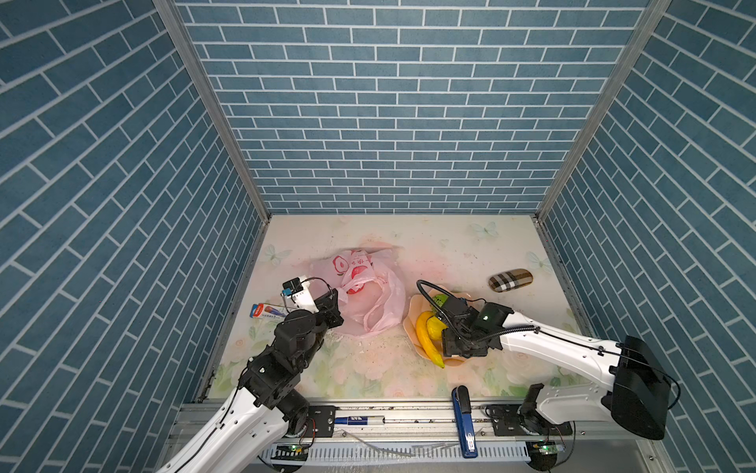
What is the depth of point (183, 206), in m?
0.78
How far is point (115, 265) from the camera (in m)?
0.59
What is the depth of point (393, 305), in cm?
84.9
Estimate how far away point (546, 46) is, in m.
0.79
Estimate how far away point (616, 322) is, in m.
0.86
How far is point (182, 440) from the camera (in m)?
0.73
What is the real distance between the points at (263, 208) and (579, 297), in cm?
127.1
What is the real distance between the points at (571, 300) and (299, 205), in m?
1.12
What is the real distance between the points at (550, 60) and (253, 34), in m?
0.81
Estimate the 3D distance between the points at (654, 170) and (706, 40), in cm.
27.5
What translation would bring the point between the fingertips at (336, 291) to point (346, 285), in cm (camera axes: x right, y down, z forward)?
0.7, 0.3, 11.7
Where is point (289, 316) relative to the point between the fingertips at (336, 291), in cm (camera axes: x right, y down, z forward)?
-5.0, 1.2, -19.7
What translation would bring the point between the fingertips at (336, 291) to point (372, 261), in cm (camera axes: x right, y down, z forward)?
7.9, -6.2, 19.1
